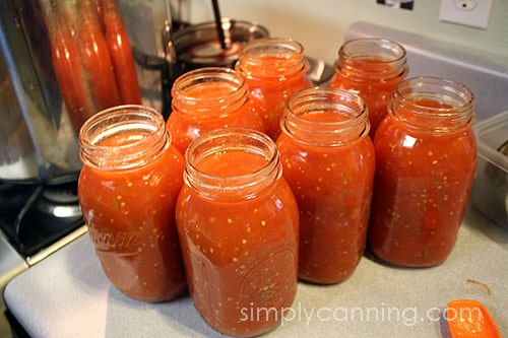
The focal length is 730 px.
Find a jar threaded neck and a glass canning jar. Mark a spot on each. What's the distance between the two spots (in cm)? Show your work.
Jar threaded neck: pixel (229, 173), depth ≈ 56.3 cm
Glass canning jar: pixel (238, 231), depth ≈ 54.6 cm
Offset across the image ≈ 4.5 cm
Depth offset = 56.3 − 54.6 = 1.7 cm
Straight-line distance = √(offset across the image² + depth offset²) = √(4.5² + 1.7²) = 4.8 cm
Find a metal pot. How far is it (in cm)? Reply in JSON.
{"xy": [209, 46], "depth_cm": 93.3}
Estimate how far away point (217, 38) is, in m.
0.940
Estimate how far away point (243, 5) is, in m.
0.952
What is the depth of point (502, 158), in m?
0.661
